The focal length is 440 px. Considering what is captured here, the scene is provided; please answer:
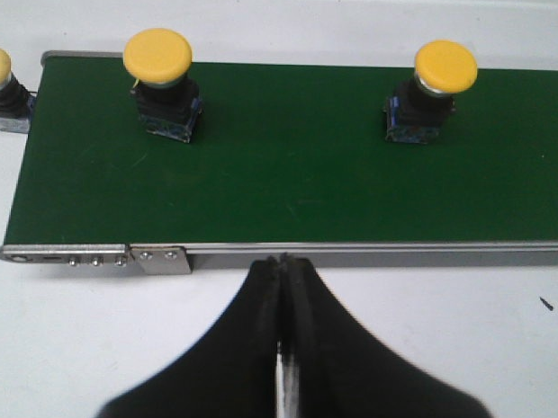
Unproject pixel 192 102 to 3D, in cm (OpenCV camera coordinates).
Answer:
(-5.8, -7.0, 29.0)

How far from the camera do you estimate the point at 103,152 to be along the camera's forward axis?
302mm

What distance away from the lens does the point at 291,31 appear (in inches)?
17.44

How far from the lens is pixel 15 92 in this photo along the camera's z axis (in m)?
0.335

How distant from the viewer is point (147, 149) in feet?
1.003

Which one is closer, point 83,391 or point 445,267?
point 83,391

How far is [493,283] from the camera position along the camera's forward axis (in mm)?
368

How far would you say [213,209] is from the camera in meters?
0.294

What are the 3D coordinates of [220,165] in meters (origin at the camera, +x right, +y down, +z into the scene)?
(-0.041, -0.030, 0.306)

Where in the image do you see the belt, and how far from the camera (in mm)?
[286,164], 311 mm

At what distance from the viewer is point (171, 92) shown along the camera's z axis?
0.270 meters

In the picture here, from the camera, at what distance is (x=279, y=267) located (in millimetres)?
118

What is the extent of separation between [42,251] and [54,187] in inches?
1.71

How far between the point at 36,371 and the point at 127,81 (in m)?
0.214

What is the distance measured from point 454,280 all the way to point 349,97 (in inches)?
6.77

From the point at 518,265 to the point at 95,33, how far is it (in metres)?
0.437

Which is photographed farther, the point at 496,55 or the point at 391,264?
the point at 496,55

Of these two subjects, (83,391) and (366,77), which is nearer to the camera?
(83,391)
